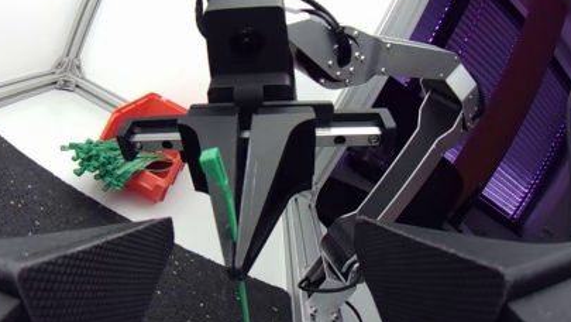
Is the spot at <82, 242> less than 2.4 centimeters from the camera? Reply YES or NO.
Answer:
NO
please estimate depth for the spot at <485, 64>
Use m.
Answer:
roughly 2.373 meters
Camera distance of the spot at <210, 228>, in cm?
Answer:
roughly 57.4 centimeters
